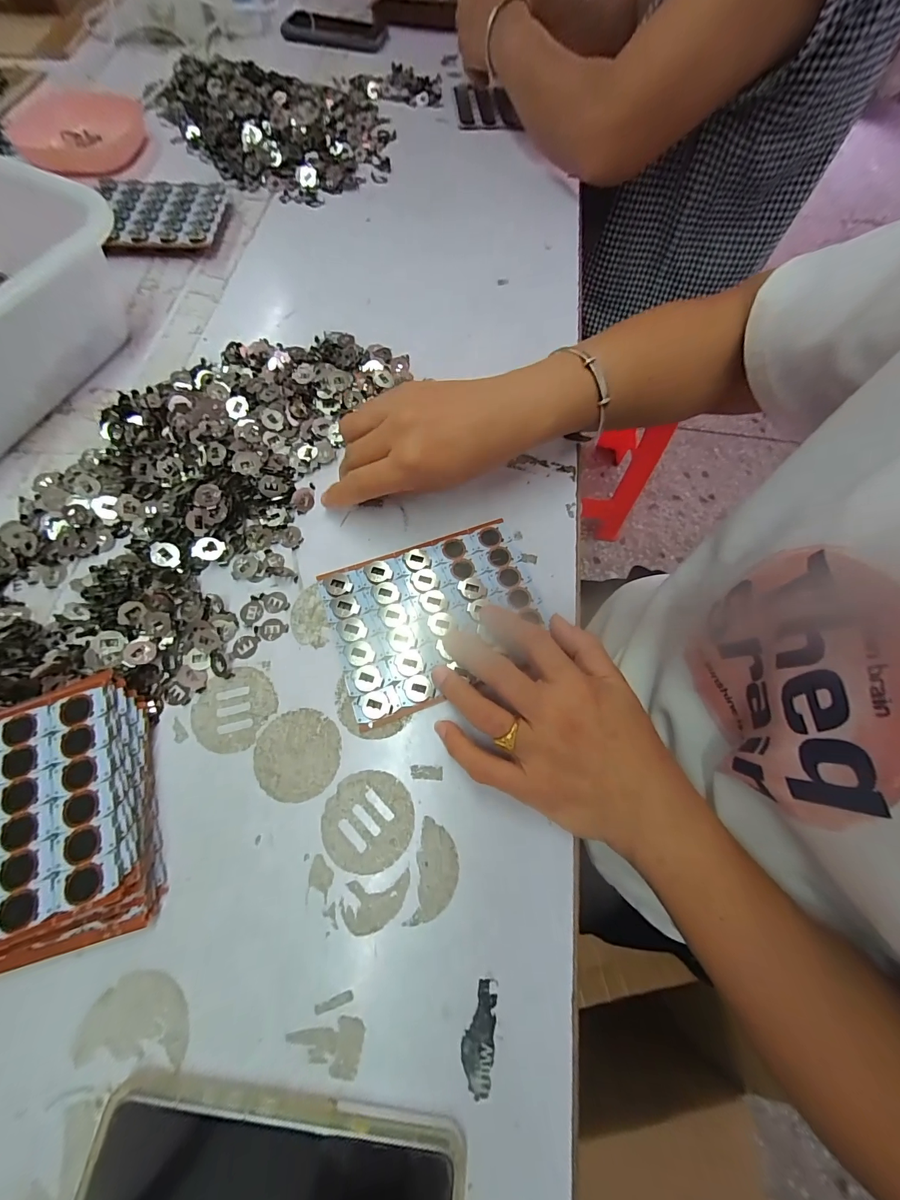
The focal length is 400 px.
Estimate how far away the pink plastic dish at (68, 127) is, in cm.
50.5
